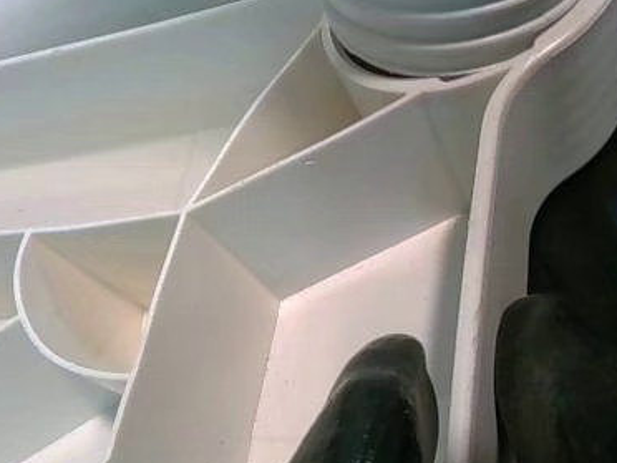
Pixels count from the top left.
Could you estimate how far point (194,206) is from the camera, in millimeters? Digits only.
149
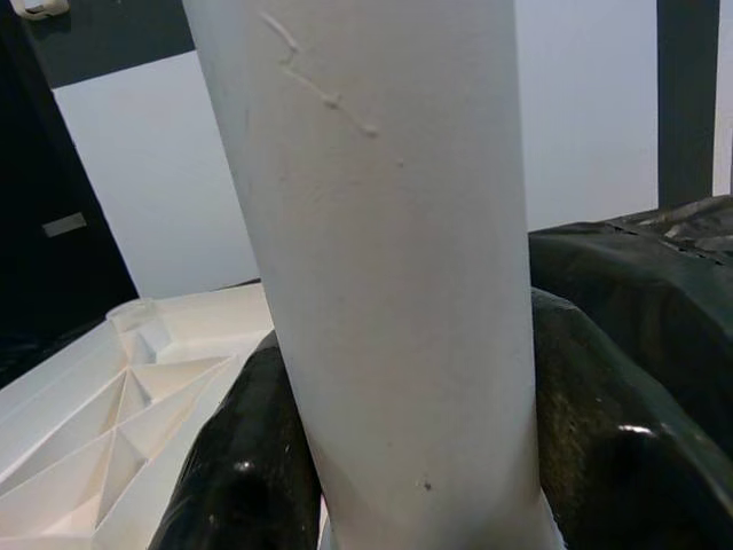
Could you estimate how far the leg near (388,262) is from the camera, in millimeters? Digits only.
55
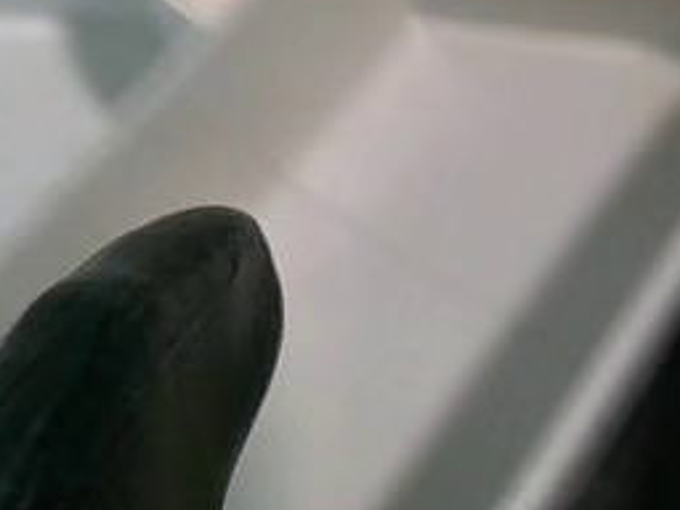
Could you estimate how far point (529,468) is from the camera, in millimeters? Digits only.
89
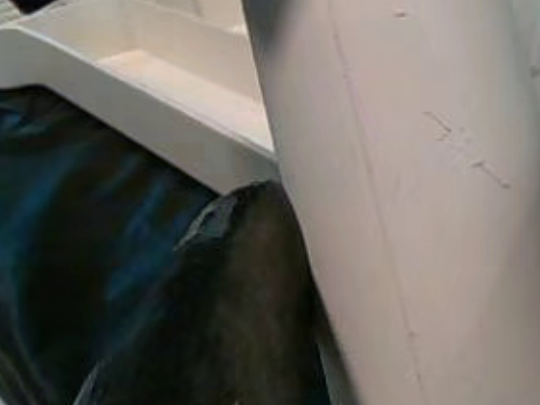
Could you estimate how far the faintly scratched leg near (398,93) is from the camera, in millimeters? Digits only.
84
